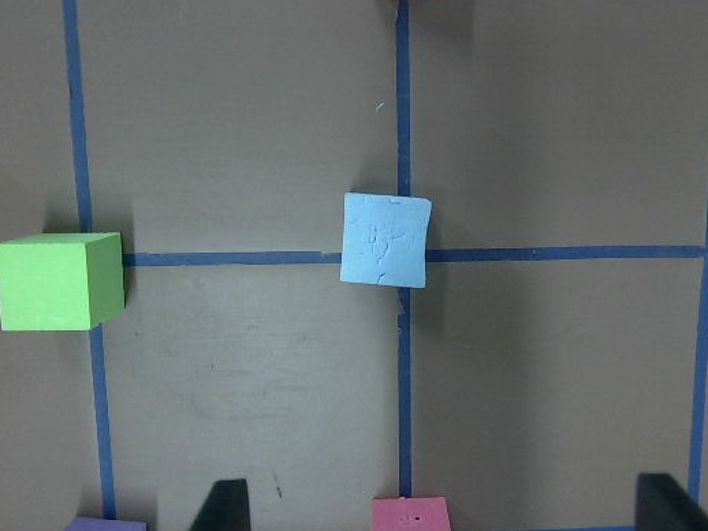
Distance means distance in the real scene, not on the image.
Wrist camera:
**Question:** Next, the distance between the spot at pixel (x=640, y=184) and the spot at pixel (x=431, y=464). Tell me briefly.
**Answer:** About 27.6 cm.

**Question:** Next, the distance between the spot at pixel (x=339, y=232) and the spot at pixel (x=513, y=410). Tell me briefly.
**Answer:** roughly 19.9 cm

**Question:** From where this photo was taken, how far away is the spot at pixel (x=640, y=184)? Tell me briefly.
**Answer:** 47.5 cm, roughly.

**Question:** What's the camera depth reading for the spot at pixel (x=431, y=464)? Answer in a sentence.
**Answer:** I'd estimate 51.3 cm.

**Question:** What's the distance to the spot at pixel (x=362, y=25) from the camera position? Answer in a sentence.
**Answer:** It's roughly 46.4 cm from the lens.

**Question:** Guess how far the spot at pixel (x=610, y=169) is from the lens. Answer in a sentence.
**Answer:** The camera is 47.4 cm from the spot at pixel (x=610, y=169).

